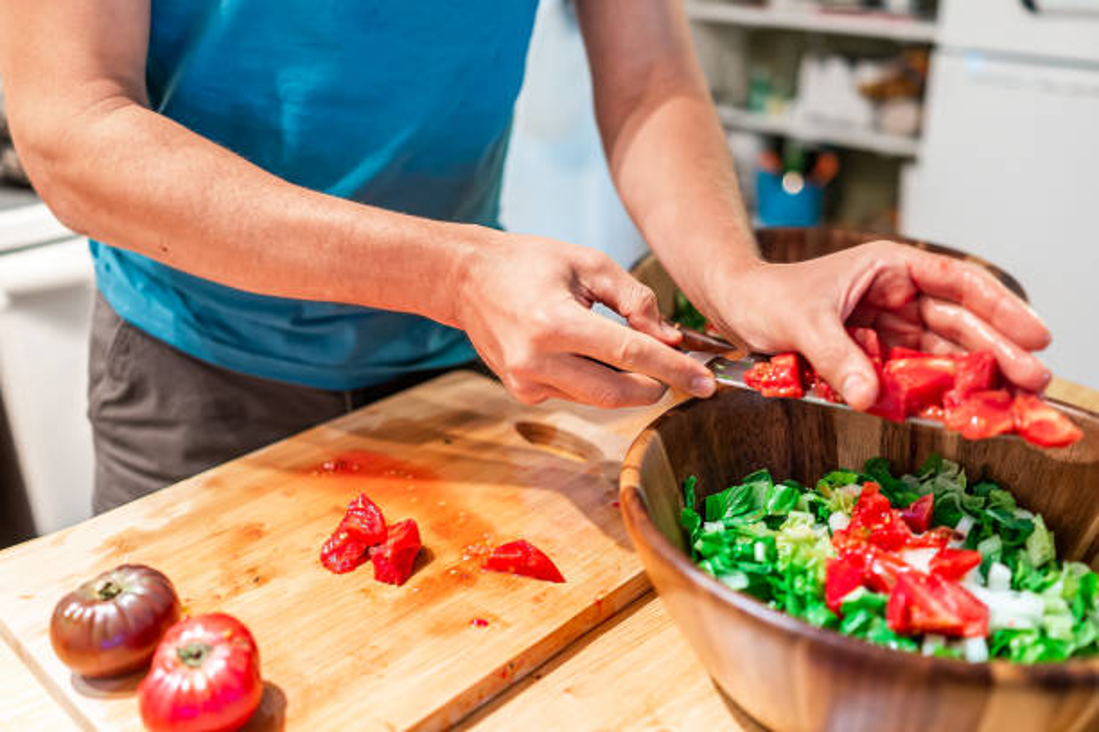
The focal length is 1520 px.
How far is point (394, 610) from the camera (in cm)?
91.3
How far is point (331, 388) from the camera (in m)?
1.186
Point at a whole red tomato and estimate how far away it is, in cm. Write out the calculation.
Pixel: (114, 621)
Edges: (58, 657), (171, 583)
Span in pixels = √((171 − 58)² + (657 − 583)²) = 135 px
Actual span ≈ 7.5 cm
Distance = focal length × actual span ÷ span in pixels = 1520 × 7.5 ÷ 135 = 84.4 cm
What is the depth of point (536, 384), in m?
0.946
